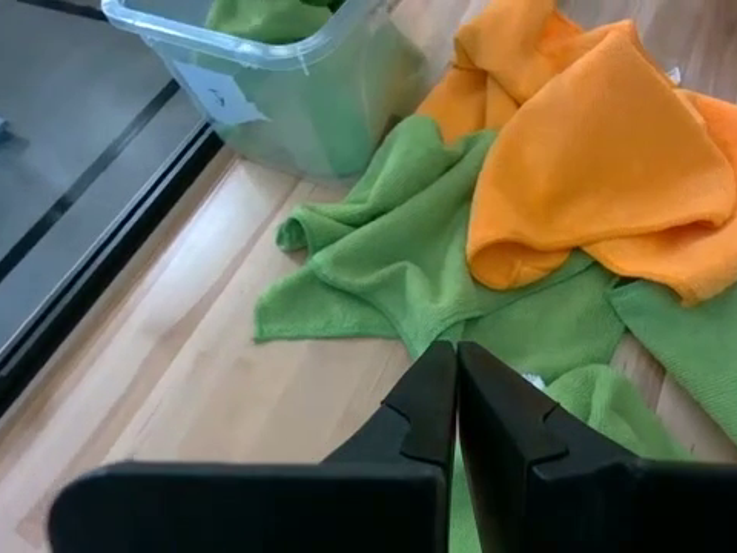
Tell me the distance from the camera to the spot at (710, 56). 16.3 inches.
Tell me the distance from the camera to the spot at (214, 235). 16.7 inches.
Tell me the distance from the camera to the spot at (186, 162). 17.9 inches.
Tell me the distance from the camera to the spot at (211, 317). 15.1 inches.
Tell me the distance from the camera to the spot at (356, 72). 13.5 inches.
